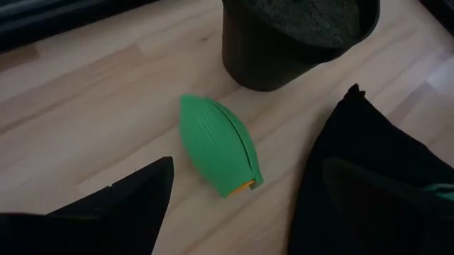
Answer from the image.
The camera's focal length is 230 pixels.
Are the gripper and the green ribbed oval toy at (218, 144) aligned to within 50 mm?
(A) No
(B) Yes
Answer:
(B) Yes
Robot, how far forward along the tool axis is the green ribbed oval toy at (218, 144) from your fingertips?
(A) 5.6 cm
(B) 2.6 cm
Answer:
(A) 5.6 cm
